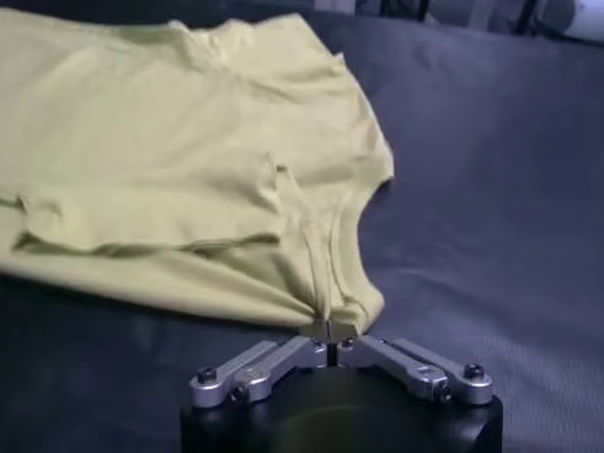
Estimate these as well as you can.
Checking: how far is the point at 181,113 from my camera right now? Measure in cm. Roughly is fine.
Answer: 37
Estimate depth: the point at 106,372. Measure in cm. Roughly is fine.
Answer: 23
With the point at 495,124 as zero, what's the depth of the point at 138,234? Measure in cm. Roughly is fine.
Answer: -11
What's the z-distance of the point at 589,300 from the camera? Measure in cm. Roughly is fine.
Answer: 26
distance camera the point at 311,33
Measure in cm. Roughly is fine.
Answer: 48
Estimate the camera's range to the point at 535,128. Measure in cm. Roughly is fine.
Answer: 38
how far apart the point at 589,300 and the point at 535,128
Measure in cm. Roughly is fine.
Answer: 19
